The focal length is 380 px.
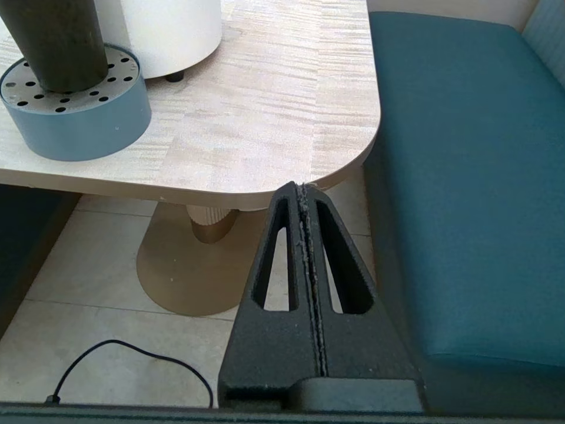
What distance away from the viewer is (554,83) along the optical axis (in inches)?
38.27

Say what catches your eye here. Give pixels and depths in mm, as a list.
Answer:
- teal bench seat (492, 195): 709 mm

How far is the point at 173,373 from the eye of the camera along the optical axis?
3.049 feet

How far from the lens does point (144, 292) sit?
106.8 cm

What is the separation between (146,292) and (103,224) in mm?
325

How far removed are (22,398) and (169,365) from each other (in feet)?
1.189

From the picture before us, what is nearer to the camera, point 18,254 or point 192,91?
point 192,91

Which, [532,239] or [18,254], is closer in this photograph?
[532,239]

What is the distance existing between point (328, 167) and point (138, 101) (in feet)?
0.587

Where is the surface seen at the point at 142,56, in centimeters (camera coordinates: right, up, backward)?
(-14.1, 15.7, -37.3)

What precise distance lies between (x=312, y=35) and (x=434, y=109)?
51.9 centimetres

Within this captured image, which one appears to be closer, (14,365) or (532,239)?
(532,239)

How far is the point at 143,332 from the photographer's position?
99.6 centimetres

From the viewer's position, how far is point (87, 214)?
1.248m

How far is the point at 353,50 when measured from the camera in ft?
1.418

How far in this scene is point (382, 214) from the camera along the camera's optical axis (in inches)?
33.05

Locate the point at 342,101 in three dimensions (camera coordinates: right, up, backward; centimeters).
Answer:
(5.8, 10.8, -37.2)

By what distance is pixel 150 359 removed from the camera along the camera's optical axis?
37.38 inches
